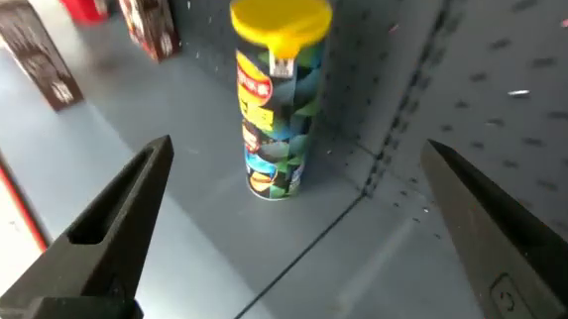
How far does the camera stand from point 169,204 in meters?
0.38

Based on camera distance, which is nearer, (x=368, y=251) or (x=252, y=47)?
(x=252, y=47)

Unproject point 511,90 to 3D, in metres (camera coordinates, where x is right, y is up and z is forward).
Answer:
(0.161, 0.049, 0.234)

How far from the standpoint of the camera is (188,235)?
14.08 inches

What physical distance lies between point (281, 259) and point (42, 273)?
11.75 inches

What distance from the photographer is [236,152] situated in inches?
17.09

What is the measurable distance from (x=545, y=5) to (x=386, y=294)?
0.27m

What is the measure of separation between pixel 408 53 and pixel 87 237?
267mm

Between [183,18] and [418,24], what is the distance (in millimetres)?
368

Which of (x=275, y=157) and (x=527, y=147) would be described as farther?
(x=275, y=157)

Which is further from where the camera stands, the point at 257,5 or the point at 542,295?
the point at 257,5

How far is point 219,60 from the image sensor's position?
0.48 m

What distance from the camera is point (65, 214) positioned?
0.36 m

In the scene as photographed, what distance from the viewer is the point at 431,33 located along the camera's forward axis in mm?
249

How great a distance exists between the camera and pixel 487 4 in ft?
0.70

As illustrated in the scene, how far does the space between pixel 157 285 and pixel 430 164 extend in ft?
0.98

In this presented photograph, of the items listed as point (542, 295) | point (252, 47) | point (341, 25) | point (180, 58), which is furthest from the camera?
point (180, 58)

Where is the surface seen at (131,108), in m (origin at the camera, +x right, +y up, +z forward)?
(-0.227, 0.076, 0.477)

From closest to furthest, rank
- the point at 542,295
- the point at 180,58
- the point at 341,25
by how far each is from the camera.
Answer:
the point at 542,295 < the point at 341,25 < the point at 180,58

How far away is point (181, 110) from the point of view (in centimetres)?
47.8

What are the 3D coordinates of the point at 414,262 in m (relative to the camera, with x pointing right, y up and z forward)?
(0.143, -0.112, 0.359)

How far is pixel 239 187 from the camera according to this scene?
40.1 centimetres

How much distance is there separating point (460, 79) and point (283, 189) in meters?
0.21
